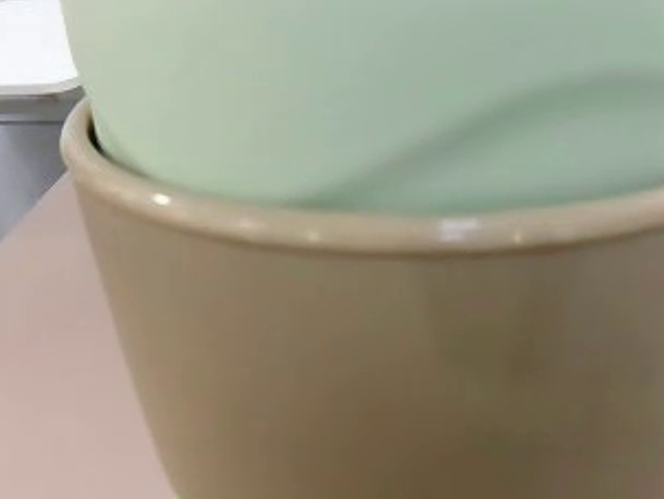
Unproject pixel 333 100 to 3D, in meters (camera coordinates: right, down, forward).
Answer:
(0.000, -0.011, 0.060)

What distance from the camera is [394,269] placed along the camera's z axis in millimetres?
61

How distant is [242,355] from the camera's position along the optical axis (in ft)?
0.23

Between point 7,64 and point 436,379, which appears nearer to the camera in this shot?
point 436,379

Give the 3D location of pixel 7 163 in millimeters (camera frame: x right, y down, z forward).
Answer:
(-1004, -255, 2323)

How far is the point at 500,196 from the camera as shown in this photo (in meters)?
0.06

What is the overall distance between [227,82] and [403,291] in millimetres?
22

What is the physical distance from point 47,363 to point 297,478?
427 mm

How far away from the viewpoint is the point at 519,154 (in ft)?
0.20

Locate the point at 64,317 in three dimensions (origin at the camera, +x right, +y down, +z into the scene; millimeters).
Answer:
(-177, 46, 508)

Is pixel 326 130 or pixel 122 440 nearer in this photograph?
pixel 326 130

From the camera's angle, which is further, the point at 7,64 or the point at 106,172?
the point at 7,64

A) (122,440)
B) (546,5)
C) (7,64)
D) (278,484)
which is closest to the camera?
(546,5)

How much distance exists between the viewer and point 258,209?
0.06 meters

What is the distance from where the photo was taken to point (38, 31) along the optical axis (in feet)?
4.18

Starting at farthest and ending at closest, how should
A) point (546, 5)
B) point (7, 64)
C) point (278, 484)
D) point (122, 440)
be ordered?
point (7, 64), point (122, 440), point (278, 484), point (546, 5)

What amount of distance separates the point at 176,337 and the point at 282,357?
0.01m

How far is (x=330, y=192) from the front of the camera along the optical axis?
0.06 metres

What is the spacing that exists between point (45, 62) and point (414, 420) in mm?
1144

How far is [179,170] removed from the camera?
6.8cm

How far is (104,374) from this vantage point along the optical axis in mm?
458

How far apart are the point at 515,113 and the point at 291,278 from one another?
0.072 ft
